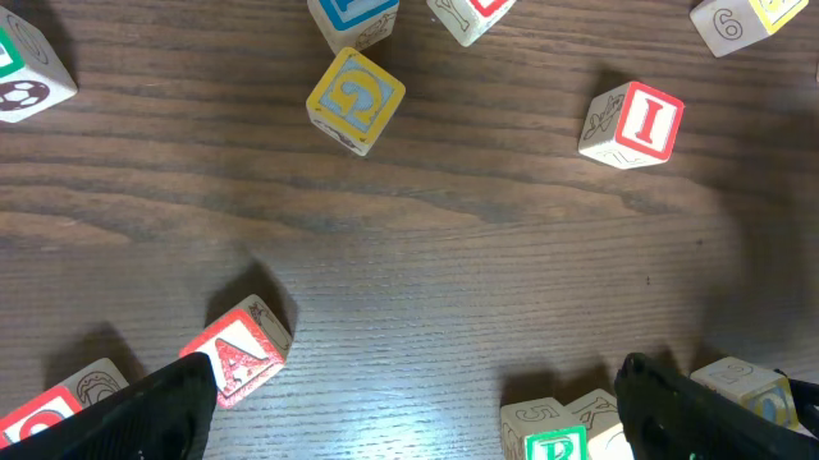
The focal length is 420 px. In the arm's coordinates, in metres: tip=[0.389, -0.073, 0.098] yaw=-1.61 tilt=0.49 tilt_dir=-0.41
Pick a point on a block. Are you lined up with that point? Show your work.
Block: at (237, 352)
Where the gripper would land: (368, 300)
Gap right in the picture ≈ -0.053 m
Gap up in the picture ≈ -0.014 m
Picture right, in the arm's axes = (cos(yaw), sin(yaw)) = (cos(-1.61), sin(-1.61)) = (-0.039, -0.999)
Picture up, in the arm's axes = (-sin(yaw), cos(yaw)) = (0.999, -0.039)
Move = gap right × picture right + gap up × picture up = -0.053 × (-0.039, -0.999) + (-0.014) × (0.999, -0.039) = (-0.012, 0.053) m
Target = tip + move = (0.389, -0.073) + (-0.012, 0.053) = (0.377, -0.020) m
Distance to move = √((-0.012)² + 0.053²) = 0.054 m
Lined up (within 0.02 m)? 0.054 ≥ 0.02, so no
